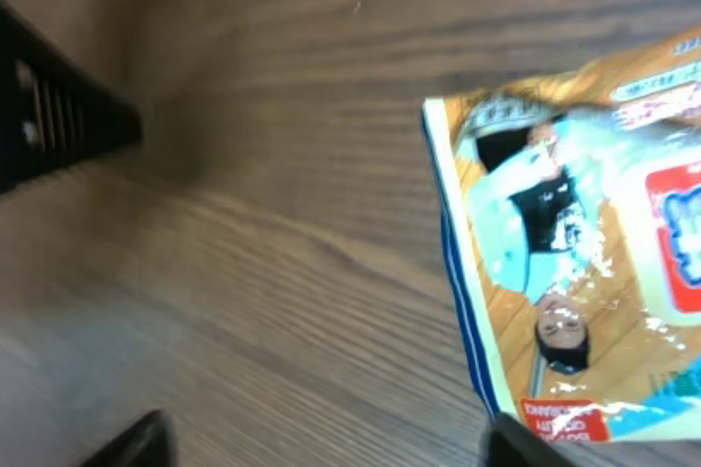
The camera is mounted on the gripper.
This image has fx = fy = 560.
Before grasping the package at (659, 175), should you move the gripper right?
yes
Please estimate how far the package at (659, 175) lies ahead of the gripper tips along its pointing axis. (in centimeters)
The package at (659, 175): 11.1cm.
